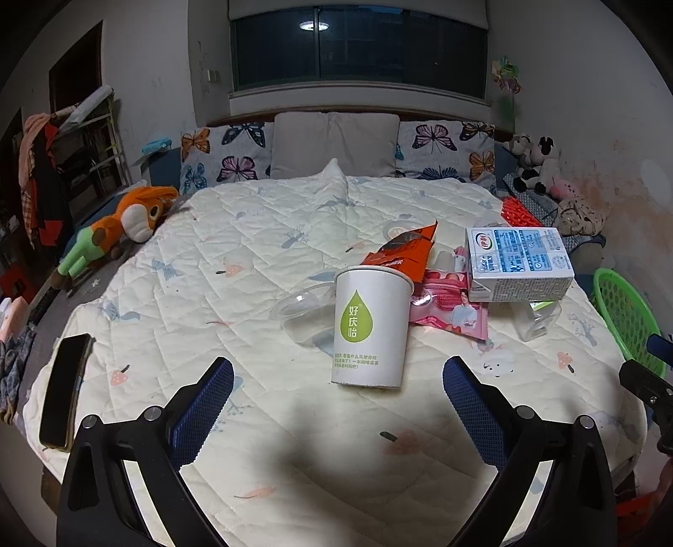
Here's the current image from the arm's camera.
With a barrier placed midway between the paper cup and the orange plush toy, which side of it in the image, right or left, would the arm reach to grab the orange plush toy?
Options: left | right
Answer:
left
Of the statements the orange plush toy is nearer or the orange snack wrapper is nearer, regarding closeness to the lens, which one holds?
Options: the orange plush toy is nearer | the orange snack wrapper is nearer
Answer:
the orange snack wrapper is nearer
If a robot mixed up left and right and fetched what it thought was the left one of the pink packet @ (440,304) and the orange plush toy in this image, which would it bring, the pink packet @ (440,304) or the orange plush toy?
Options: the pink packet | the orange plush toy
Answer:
the pink packet
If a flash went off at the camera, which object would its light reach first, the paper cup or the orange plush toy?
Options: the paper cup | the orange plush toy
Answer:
the paper cup
